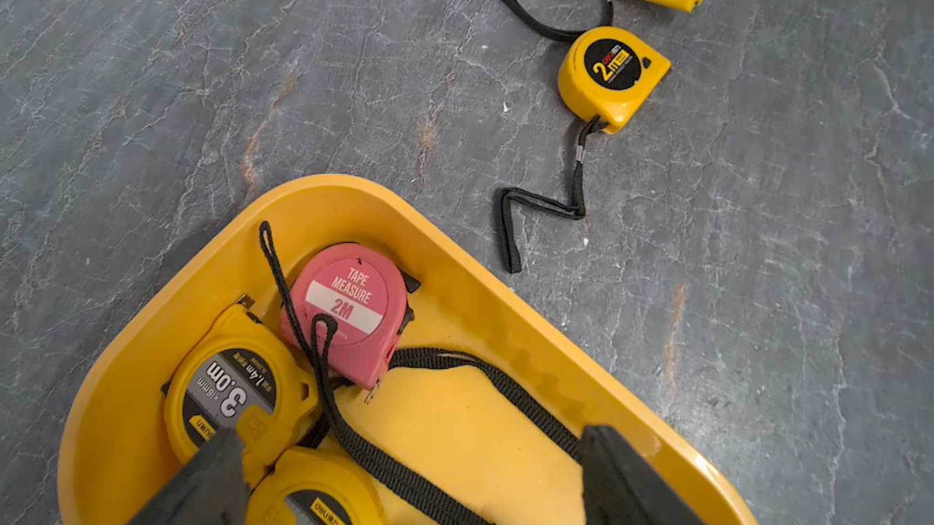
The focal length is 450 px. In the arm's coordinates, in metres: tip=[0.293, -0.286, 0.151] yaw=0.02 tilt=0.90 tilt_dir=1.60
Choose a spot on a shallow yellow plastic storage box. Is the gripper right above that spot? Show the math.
Shallow yellow plastic storage box: pixel (437, 417)
Going straight down, the gripper lands at: (407, 436)
Error right in the picture ≈ 0.014 m
Error up in the picture ≈ 0.008 m
Picture right, in the arm's axes = (cos(yaw), sin(yaw)) = (cos(0.02), sin(0.02)) = (1.000, 0.020)
Picture up, in the arm's axes = (-sin(yaw), cos(yaw)) = (-0.020, 1.000)
Move = error right × picture right + error up × picture up = 0.014 × (1.000, 0.020) + 0.008 × (-0.020, 1.000) = (0.014, 0.008) m
Goal = tip + move = (0.293, -0.286) + (0.014, 0.008) = (0.307, -0.278) m
Length of the move = √(0.014² + 0.008²) = 0.016 m
Lined up (within 0.02 m)? 0.016 < 0.02, so yes
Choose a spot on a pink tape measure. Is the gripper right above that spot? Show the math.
Pink tape measure: pixel (348, 283)
Going straight down, the gripper lands at: (407, 436)
Error right in the picture ≈ -0.030 m
Error up in the picture ≈ 0.065 m
Picture right, in the arm's axes = (cos(yaw), sin(yaw)) = (cos(0.02), sin(0.02)) = (1.000, 0.020)
Picture up, in the arm's axes = (-sin(yaw), cos(yaw)) = (-0.020, 1.000)
Move = error right × picture right + error up × picture up = -0.030 × (1.000, 0.020) + 0.065 × (-0.020, 1.000) = (-0.031, 0.064) m
Goal = tip + move = (0.293, -0.286) + (-0.031, 0.064) = (0.262, -0.222) m
Length of the move = √((-0.031)² + 0.064²) = 0.071 m
Lined up (within 0.02 m)? 0.071 ≥ 0.02, so no
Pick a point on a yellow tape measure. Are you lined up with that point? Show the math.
Yellow tape measure: pixel (241, 384)
Going straight down, the gripper lands at: (407, 436)
Error right in the picture ≈ -0.073 m
Error up in the picture ≈ 0.019 m
Picture right, in the arm's axes = (cos(yaw), sin(yaw)) = (cos(0.02), sin(0.02)) = (1.000, 0.020)
Picture up, in the arm's axes = (-sin(yaw), cos(yaw)) = (-0.020, 1.000)
Move = error right × picture right + error up × picture up = -0.073 × (1.000, 0.020) + 0.019 × (-0.020, 1.000) = (-0.073, 0.018) m
Goal = tip + move = (0.293, -0.286) + (-0.073, 0.018) = (0.220, -0.268) m
Length of the move = √((-0.073)² + 0.018²) = 0.075 m
Lined up (within 0.02 m)? 0.075 ≥ 0.02, so no
